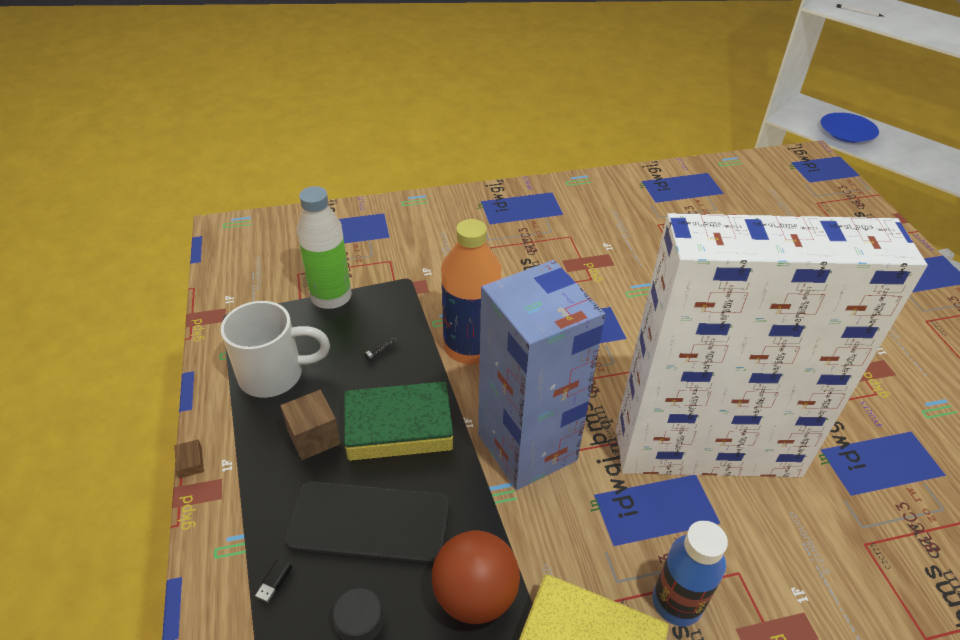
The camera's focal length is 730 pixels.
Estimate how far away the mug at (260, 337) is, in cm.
78.5
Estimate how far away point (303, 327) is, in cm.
77.5
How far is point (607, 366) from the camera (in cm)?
83.5
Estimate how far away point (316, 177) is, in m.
2.34
